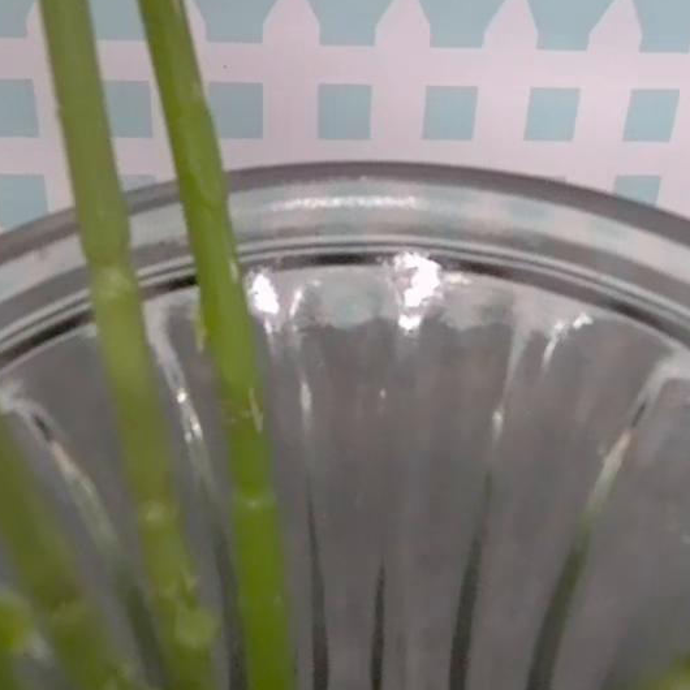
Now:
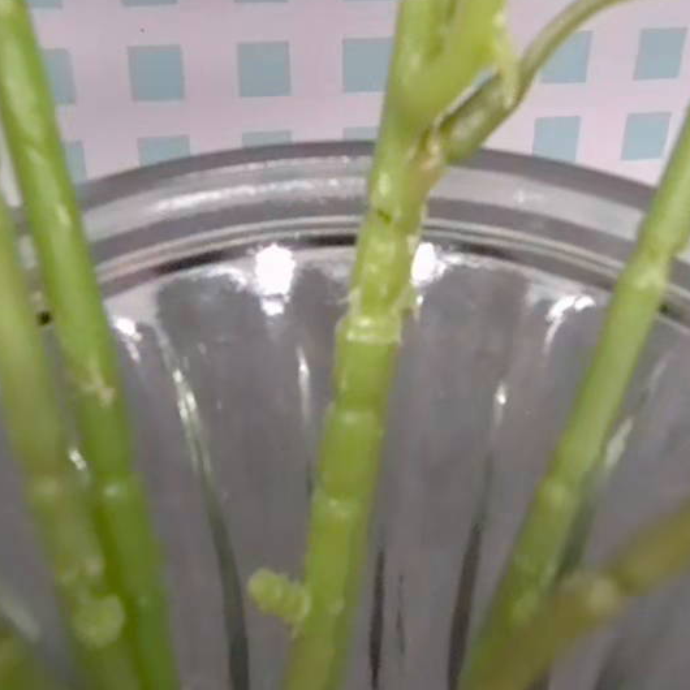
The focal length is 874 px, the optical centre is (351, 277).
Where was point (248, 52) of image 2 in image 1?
[329, 94]
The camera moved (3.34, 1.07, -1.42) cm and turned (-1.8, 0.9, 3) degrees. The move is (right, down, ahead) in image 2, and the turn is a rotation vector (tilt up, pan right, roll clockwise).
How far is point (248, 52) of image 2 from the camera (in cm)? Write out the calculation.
In image 1: (329, 94)
Lens distortion: small, but non-square pixels can throw off triangulation
Estimated depth ≈ 49.4 cm
